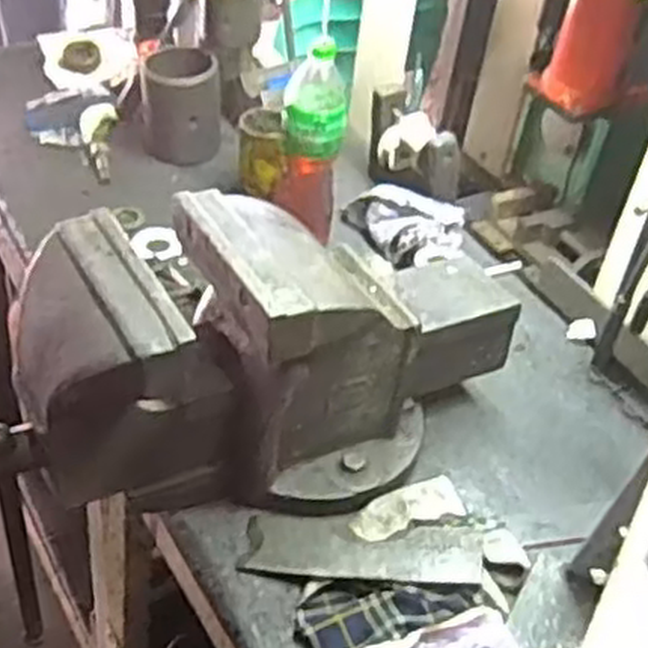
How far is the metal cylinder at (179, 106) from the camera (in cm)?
139.2
